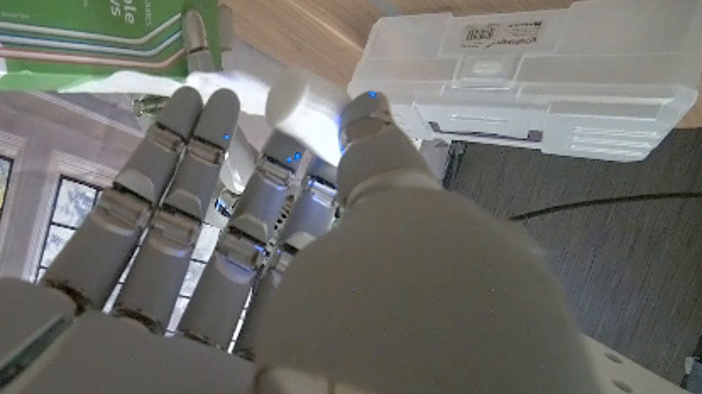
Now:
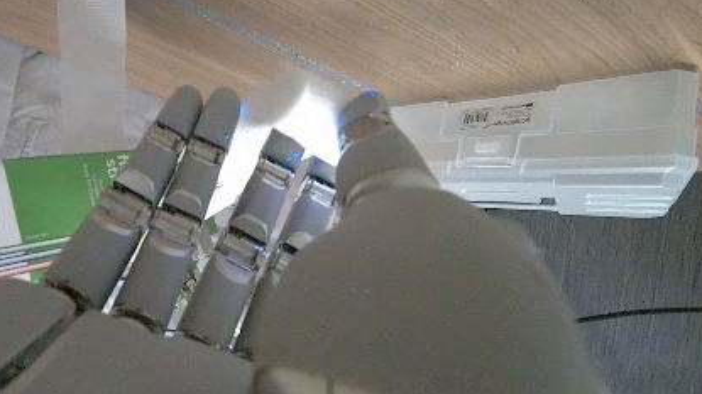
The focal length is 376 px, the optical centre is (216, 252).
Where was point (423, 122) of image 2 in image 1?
[423, 37]
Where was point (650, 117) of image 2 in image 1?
[661, 43]
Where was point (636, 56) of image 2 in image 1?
out of view
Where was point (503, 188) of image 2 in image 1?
[494, 116]
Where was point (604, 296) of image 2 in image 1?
[551, 259]
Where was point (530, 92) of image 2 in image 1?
[540, 9]
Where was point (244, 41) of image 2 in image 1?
out of view
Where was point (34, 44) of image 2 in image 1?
out of view
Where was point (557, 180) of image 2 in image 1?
[552, 107]
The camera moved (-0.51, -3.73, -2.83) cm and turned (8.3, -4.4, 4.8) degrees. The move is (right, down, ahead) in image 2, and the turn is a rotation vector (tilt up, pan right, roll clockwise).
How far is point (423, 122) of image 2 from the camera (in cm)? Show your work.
In image 1: (423, 37)
Lens distortion: small, but non-square pixels can throw off triangulation
Depth by eye ≈ 48.5 cm
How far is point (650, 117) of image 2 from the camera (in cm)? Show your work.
In image 1: (661, 43)
Lens distortion: small, but non-square pixels can throw off triangulation
Depth by eye ≈ 34.4 cm
